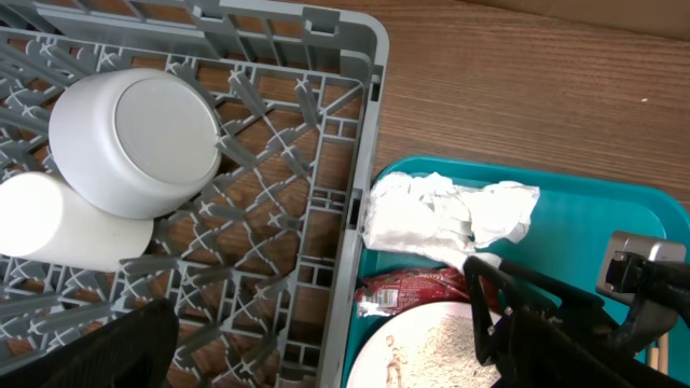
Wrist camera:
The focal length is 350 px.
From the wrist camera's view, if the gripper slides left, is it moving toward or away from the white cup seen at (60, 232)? Toward
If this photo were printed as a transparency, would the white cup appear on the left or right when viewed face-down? Right
